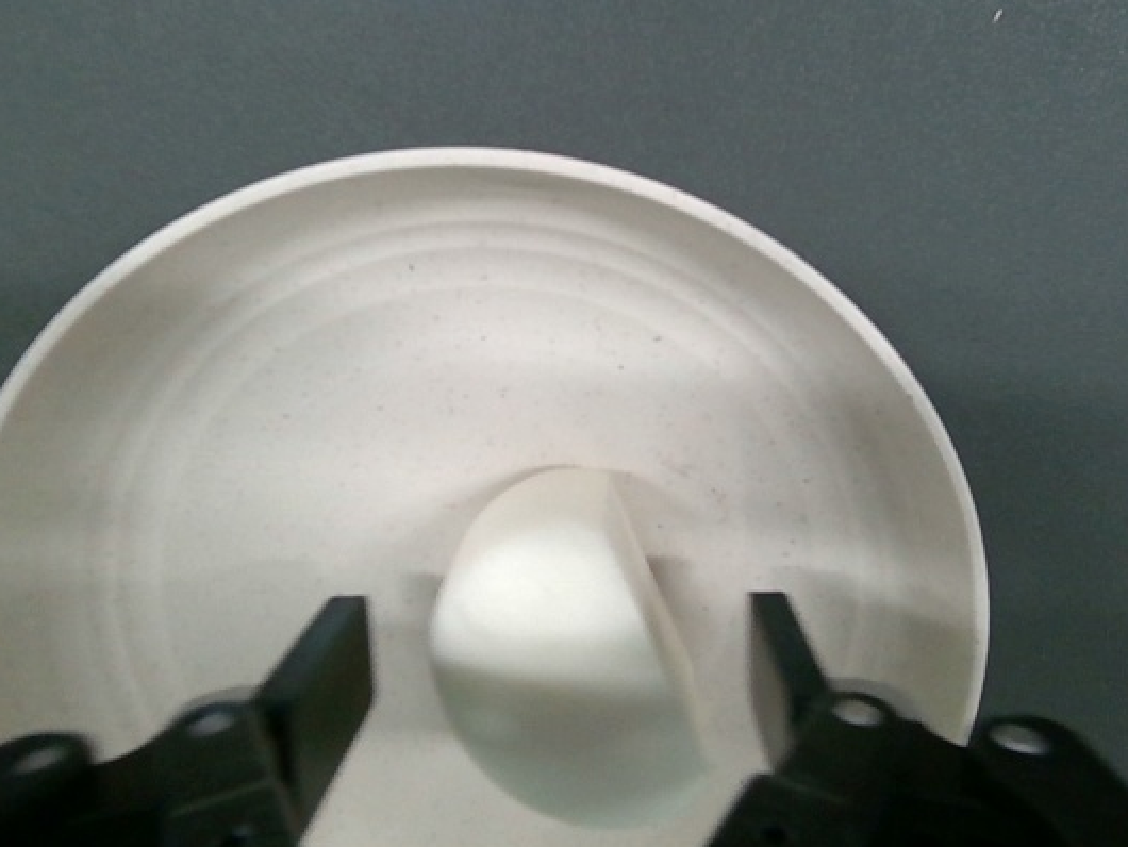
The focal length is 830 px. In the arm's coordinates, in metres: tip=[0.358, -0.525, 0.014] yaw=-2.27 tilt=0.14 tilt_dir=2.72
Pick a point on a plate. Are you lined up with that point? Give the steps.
Plate: pixel (269, 420)
Going straight down, the gripper lands at: (561, 661)
Offset right in the picture ≈ -0.058 m
Offset up in the picture ≈ 0.048 m
Picture right, in the arm's axes = (cos(yaw), sin(yaw)) = (cos(-2.27), sin(-2.27)) = (-0.644, -0.765)
Picture up, in the arm's axes = (-sin(yaw), cos(yaw)) = (0.765, -0.644)
Move = offset right · picture right + offset up · picture up = -0.058 · (-0.644, -0.765) + 0.048 · (0.765, -0.644) = (0.074, 0.013) m
New position = tip + move = (0.358, -0.525) + (0.074, 0.013) = (0.432, -0.512) m
Distance to move = √(0.074² + 0.013²) = 0.075 m
Lined up (within 0.02 m)? 0.075 ≥ 0.02, so no
